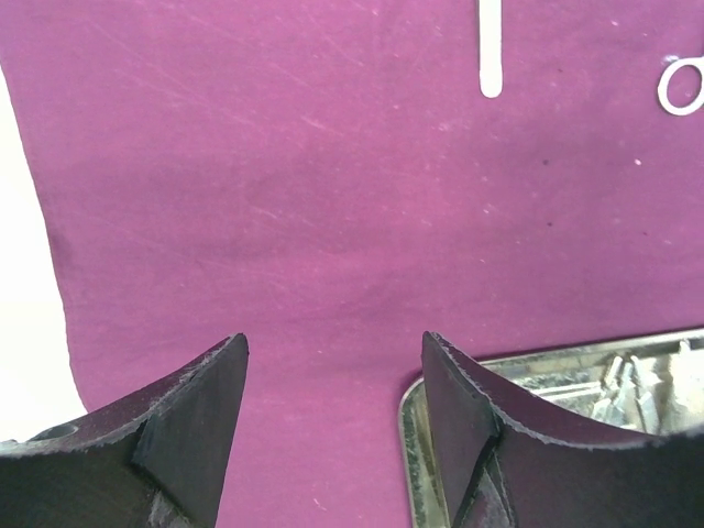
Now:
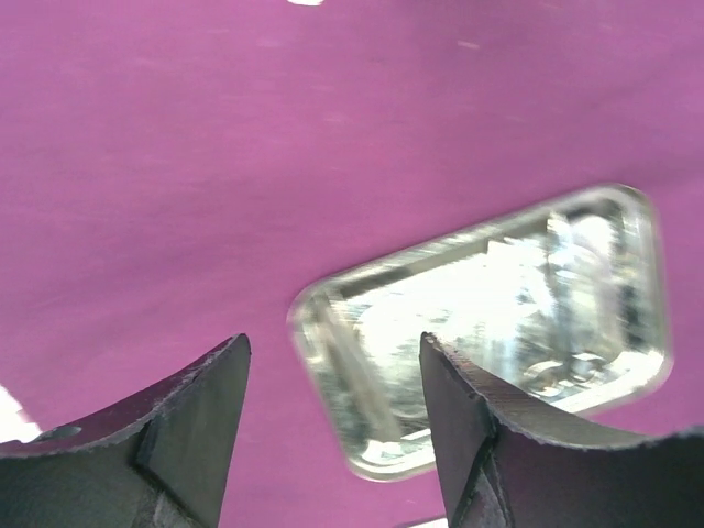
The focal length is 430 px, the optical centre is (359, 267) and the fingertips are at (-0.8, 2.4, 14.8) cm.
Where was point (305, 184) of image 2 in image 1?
[446, 270]
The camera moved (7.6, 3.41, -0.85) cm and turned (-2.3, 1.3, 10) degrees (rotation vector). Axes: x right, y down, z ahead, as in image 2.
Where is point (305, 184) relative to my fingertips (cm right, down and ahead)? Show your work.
Same point in image 1: (446, 270)
Lens distortion: small
Corrected for the turn = (446, 270) rotated by (2.3, -1.3, -10) degrees = (434, 239)
Disparity in x = 434 - 305 = 129 px
Pixels from centre = 434 - 359 = 75 px
Depth = (focal length * move right - pixels from centre * move ahead) / disparity = (430 * 7.6 - 75 * (-0.85)) / 129 = (3268 - (-63.75)) / 129 = 3331.75 / 129 = 25.8 cm
Right of the camera = (x - centre x) * depth / focal length = (305 - 359) * 25.8 / 430 = -3.2 cm
Down from the camera = (y - centre y) * depth / focal length = (184 - 267) * 25.8 / 430 = -5.0 cm
From the fingertips = (right, down, depth) - fingertips = (-3.2, -5.0, 25.8) - (-0.8, 2.4, 14.8) = (-2.4, -7.4, 11.0) cm
Would closing now pinch that exact spot? no
